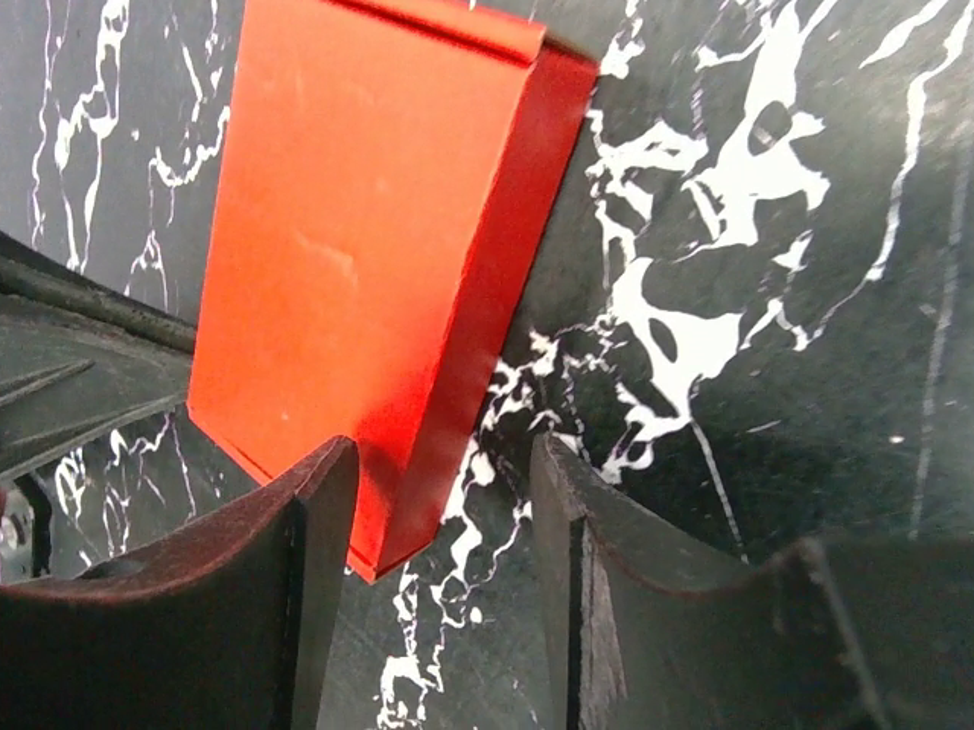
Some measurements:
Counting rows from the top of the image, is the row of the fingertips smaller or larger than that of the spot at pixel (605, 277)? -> The row number is larger for the fingertips.
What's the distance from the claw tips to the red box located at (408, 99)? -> My estimate: 0.074 m.
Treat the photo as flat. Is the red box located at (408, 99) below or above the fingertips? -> In the photo, the red box located at (408, 99) is above the fingertips.
